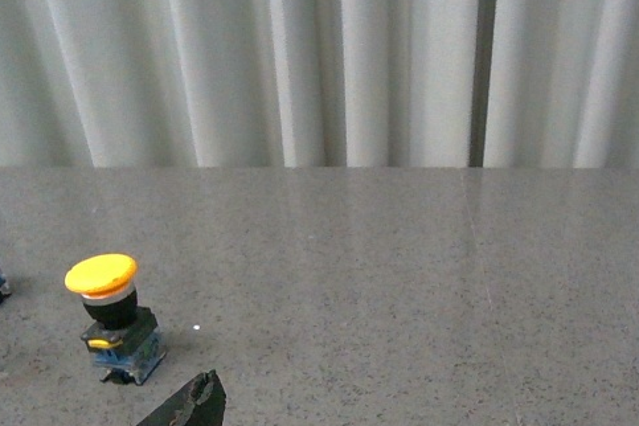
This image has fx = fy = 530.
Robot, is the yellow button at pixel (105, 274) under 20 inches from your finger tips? yes
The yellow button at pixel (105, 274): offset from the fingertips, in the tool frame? left 6.5 inches, down 3.4 inches and forward 7.2 inches
